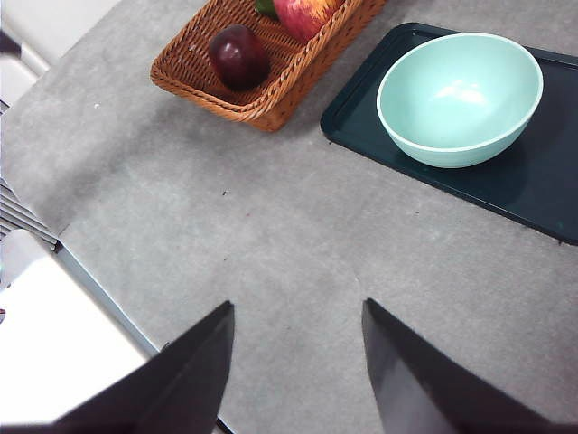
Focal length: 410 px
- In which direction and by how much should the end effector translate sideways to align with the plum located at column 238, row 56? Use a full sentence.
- The left-right offset of the plum located at column 238, row 56 with respect to the end effector is 6 centimeters left.
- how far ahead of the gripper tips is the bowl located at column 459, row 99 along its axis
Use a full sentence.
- For the fingertips to be even with the bowl located at column 459, row 99, the arm must advance 28 centimeters.
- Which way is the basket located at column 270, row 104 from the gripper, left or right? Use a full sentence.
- Relative to the end effector, the basket located at column 270, row 104 falls on the left.
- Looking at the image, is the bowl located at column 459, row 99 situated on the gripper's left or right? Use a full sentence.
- Relative to the gripper, the bowl located at column 459, row 99 is on the right.
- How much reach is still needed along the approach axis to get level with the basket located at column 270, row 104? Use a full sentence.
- Along the gripper's pointing direction, the basket located at column 270, row 104 lies ahead of the fingertips by 29 centimeters.
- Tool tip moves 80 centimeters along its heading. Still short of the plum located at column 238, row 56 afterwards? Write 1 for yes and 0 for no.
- 0
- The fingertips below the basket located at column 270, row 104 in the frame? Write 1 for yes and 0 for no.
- 1.
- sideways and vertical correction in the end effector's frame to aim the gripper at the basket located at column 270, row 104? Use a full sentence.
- To center the basket located at column 270, row 104 on the tool axis, the gripper moves 2 centimeters left and 3 centimeters up.
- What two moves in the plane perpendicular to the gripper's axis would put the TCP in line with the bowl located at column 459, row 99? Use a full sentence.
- The sideways and vertical offset from the gripper's axis to the bowl located at column 459, row 99 is 15 centimeters right and 4 centimeters up.
